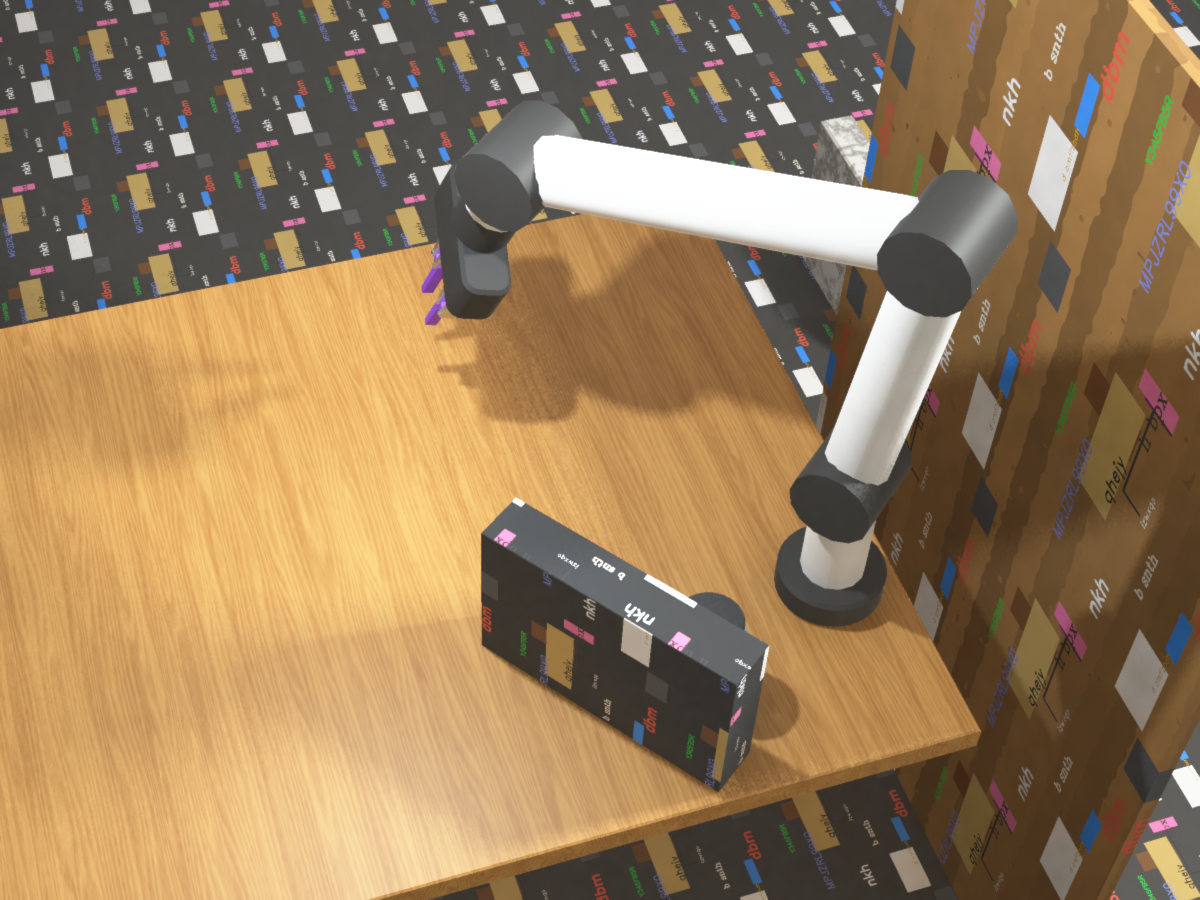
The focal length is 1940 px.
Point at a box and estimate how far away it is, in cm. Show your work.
Position in the image: (620, 643)
Endpoints: (481, 555), (754, 725)
Apparent span = sqrt((754 - 481)**2 + (725 - 555)**2) = 322 px
Actual span ~ 29.7 cm
Depth = focal length * actual span / apparent span = 1940 * 29.7 / 322 = 178.9 cm
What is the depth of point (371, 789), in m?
1.811
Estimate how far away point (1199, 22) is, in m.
4.062
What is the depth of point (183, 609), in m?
1.936
